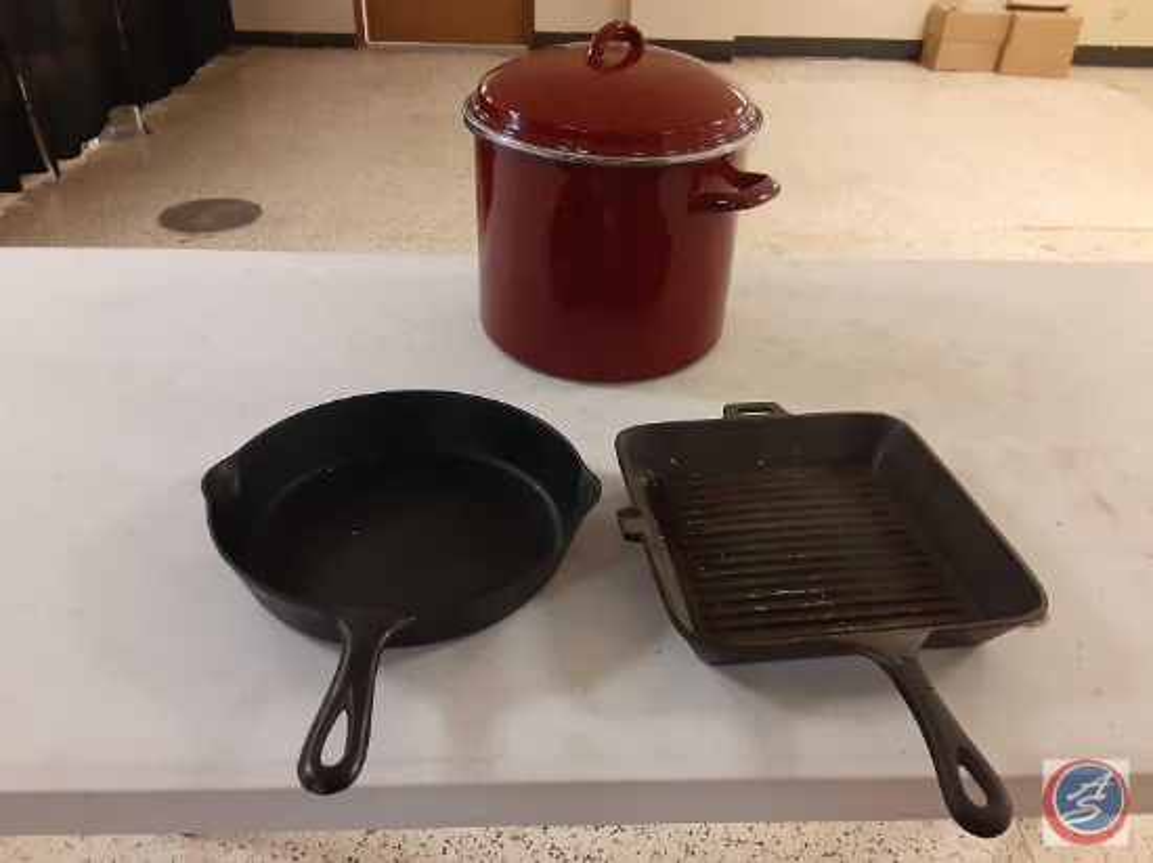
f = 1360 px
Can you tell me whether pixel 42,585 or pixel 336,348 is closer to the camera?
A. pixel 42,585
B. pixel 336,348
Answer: A
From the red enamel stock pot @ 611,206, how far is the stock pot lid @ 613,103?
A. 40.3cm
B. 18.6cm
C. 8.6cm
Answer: C
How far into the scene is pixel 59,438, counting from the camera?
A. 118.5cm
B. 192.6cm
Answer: A
